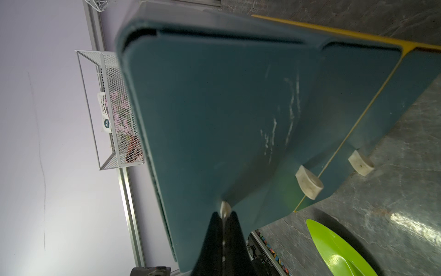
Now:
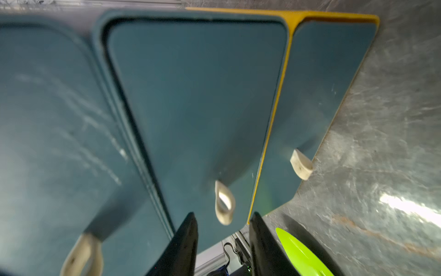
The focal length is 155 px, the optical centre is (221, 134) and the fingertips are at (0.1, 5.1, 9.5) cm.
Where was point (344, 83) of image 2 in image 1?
[413, 98]
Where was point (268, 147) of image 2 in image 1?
[343, 144]
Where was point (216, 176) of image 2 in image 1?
[303, 162]
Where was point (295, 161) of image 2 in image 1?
[355, 159]
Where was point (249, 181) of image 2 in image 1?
[318, 170]
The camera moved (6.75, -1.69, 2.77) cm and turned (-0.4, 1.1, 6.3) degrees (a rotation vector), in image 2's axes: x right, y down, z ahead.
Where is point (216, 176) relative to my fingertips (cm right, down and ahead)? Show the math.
Same point in image 1: (303, 162)
Lens distortion: small
Without the rotation = (303, 162) rotated by (0.4, -1.1, -6.3) degrees = (302, 152)
Disparity in x = 302 - 216 = 86 px
Pixels from centre = 302 - 221 = 81 px
Depth = (focal length · move right - pixels from centre · move ahead) / disparity = (155 · 6.75 - 81 · 2.77) / 86 = (1046.25 - 224.37) / 86 = 821.88 / 86 = 9.6 cm
Right of the camera ≈ -0.3 cm
Down from the camera ≈ 2.4 cm
From the fingertips = (right, down, depth) - fingertips = (-0.3, 2.4, 9.6) - (0.1, 5.1, 9.5) = (-0.4, -2.7, 0.1) cm
Between the fingers? no
